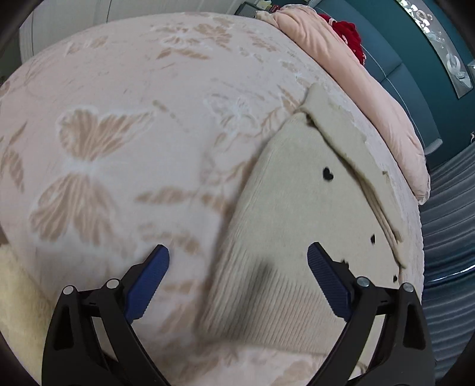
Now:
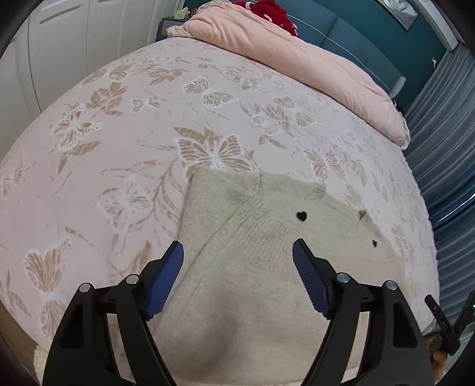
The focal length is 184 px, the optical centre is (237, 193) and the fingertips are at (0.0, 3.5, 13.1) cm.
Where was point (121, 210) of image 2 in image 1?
[231, 116]
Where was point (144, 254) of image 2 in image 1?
[248, 166]
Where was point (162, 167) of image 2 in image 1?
[269, 106]
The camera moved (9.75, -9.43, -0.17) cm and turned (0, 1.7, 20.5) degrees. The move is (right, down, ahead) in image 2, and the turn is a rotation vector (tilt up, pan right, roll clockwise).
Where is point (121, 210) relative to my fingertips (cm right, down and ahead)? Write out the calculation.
Match in image 1: (231, 116)
Lens distortion: too large to triangulate
Estimated depth ≈ 18.6 cm
Right of the camera ≈ -13.8 cm
Down from the camera ≈ 2.1 cm
From the fingertips = (right, down, depth) - fingertips = (-13.8, 2.1, 18.6) - (0.0, 3.5, 13.1) = (-13.8, -1.4, 5.5) cm
Between the fingers? no
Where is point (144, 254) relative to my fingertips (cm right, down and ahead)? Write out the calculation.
Match in image 1: (248, 166)
Lens distortion: too large to triangulate
Estimated depth ≈ 17.4 cm
Right of the camera ≈ -10.1 cm
Down from the camera ≈ 6.7 cm
From the fingertips = (right, down, depth) - fingertips = (-10.1, 6.7, 17.4) - (0.0, 3.5, 13.1) = (-10.1, 3.2, 4.3) cm
Between the fingers? no
